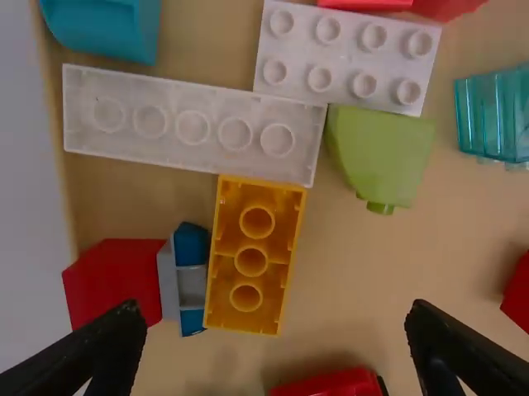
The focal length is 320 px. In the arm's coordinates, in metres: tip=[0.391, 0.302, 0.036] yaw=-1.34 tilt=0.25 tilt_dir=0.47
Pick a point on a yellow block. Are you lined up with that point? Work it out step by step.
Yellow block: at (258, 212)
Going straight down, the gripper lands at: (278, 268)
Gap right in the picture ≈ -0.008 m
Gap up in the picture ≈ 0.022 m
Picture right, in the arm's axes = (cos(yaw), sin(yaw)) = (cos(-1.34), sin(-1.34)) = (0.229, -0.973)
Picture up, in the arm's axes = (-sin(yaw), cos(yaw)) = (0.973, 0.229)
Move = gap right · picture right + gap up · picture up = -0.008 · (0.229, -0.973) + 0.022 · (0.973, 0.229) = (0.020, 0.013) m
Target = tip + move = (0.391, 0.302) + (0.020, 0.013) = (0.411, 0.315) m
Distance to move = √(0.020² + 0.013²) = 0.024 m
Lined up (within 0.02 m)? 0.024 ≥ 0.02, so no
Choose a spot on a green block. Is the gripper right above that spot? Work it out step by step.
Green block: at (381, 148)
Going straight down, the gripper lands at: (278, 268)
Gap right in the picture ≈ 0.034 m
Gap up in the picture ≈ 0.048 m
Picture right, in the arm's axes = (cos(yaw), sin(yaw)) = (cos(-1.34), sin(-1.34)) = (0.229, -0.973)
Picture up, in the arm's axes = (-sin(yaw), cos(yaw)) = (0.973, 0.229)
Move = gap right · picture right + gap up · picture up = 0.034 · (0.229, -0.973) + 0.048 · (0.973, 0.229) = (0.054, -0.022) m
Target = tip + move = (0.391, 0.302) + (0.054, -0.022) = (0.445, 0.280) m
Distance to move = √(0.054² + (-0.022)²) = 0.058 m
Lined up (within 0.02 m)? 0.058 ≥ 0.02, so no
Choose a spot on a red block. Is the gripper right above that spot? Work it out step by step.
Red block: at (116, 271)
Going straight down, the gripper lands at: (278, 268)
Gap right in the picture ≈ -0.064 m
Gap up in the picture ≈ 0.001 m
Picture right, in the arm's axes = (cos(yaw), sin(yaw)) = (cos(-1.34), sin(-1.34)) = (0.229, -0.973)
Picture up, in the arm's axes = (-sin(yaw), cos(yaw)) = (0.973, 0.229)
Move = gap right · picture right + gap up · picture up = -0.064 · (0.229, -0.973) + 0.001 · (0.973, 0.229) = (-0.014, 0.063) m
Target = tip + move = (0.391, 0.302) + (-0.014, 0.063) = (0.377, 0.365) m
Distance to move = √((-0.014)² + 0.063²) = 0.065 m
Lined up (within 0.02 m)? 0.065 ≥ 0.02, so no
